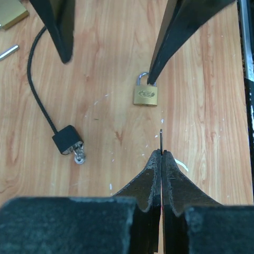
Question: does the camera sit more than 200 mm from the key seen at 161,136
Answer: yes

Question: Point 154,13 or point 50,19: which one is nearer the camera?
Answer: point 50,19

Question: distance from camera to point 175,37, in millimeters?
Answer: 154

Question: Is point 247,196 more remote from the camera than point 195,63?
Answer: no

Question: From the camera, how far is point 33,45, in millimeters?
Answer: 412

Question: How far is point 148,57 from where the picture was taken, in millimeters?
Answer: 390

